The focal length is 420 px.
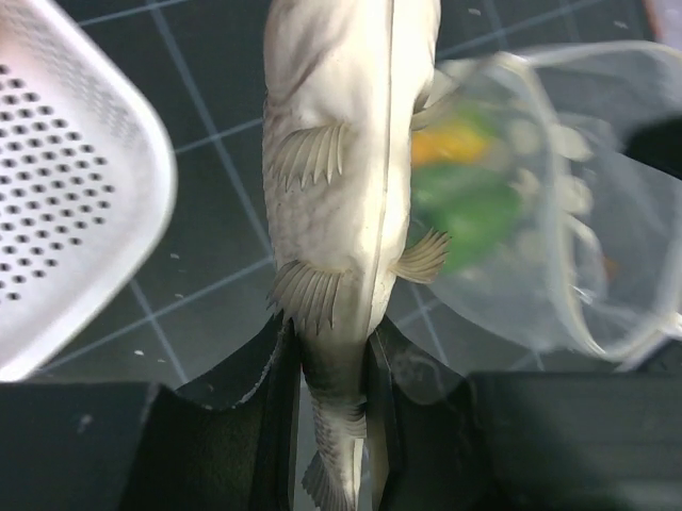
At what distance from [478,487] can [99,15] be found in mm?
386

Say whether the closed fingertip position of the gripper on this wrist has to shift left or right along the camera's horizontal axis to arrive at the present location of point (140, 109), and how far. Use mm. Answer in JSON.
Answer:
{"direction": "left", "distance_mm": 114}

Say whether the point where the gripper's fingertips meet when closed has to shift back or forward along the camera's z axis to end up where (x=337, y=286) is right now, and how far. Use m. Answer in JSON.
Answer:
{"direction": "back", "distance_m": 0.044}

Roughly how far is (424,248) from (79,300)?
0.205 meters

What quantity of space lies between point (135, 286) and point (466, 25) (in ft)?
1.304

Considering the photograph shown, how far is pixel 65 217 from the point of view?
0.966 feet

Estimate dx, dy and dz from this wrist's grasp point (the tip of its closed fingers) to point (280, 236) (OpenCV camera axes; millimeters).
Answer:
(-13, -24, -39)

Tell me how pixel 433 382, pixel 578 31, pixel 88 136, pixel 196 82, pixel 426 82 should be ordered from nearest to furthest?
pixel 433 382 < pixel 426 82 < pixel 88 136 < pixel 196 82 < pixel 578 31

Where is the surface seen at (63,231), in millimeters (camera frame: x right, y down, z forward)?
(-199, -19, 295)

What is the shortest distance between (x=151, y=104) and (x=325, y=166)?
0.282m

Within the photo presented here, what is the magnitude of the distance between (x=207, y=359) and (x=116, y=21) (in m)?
0.267

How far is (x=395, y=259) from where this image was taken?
10.8cm

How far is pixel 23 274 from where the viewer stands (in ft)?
0.939

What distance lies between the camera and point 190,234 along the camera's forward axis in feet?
1.078

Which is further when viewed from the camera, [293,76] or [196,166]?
[196,166]

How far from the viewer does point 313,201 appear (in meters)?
0.100

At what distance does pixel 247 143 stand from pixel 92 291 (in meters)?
0.172

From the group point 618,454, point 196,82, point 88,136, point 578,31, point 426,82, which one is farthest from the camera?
point 578,31

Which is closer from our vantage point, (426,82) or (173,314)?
(426,82)

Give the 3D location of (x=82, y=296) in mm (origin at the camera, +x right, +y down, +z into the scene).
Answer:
(-143, 21, 229)

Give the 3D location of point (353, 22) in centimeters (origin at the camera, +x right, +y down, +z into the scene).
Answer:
(0.2, -4.8, 8.5)

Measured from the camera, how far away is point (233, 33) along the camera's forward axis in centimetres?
34.1

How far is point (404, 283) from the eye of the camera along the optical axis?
0.395 m

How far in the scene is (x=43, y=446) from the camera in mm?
31

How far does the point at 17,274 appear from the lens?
0.285 meters

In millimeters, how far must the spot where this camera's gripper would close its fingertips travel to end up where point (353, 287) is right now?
46

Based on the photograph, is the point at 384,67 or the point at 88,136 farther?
the point at 88,136
